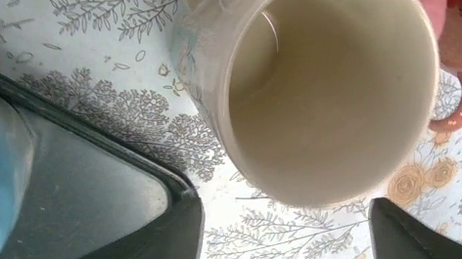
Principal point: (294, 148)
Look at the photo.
Query: In the camera frame (x right, y down, z forward), what are the coordinates of the mug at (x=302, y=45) if the origin is placed at the point where the gripper's fingertips meet? Use cm.
Result: (0.7, -7.7, 9.0)
Query: pos of the handle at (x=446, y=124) relative to cam, x right, y down, z forward, in cm
Result: (9.7, -1.5, 26.8)
